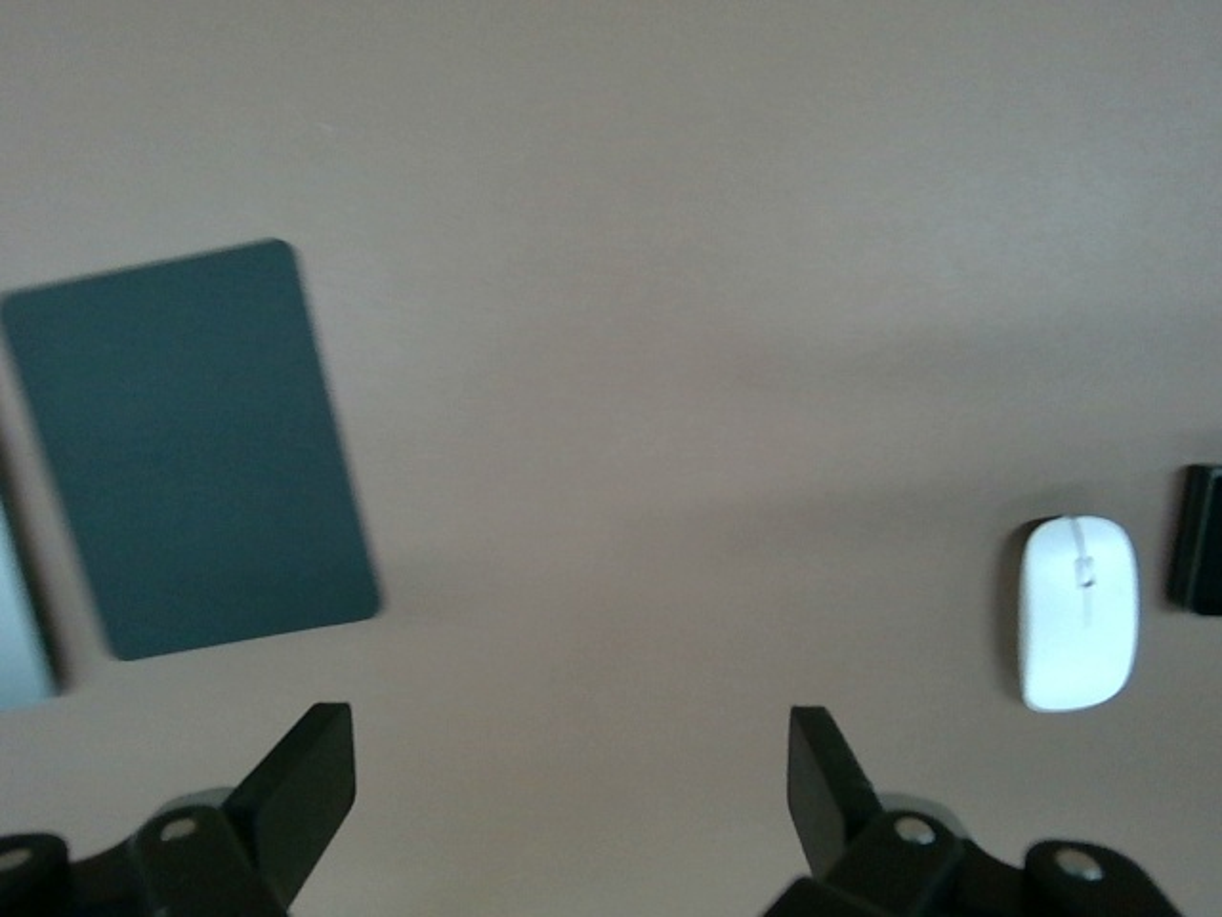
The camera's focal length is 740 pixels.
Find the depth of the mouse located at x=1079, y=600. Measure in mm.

391

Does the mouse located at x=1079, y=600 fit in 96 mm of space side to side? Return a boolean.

True

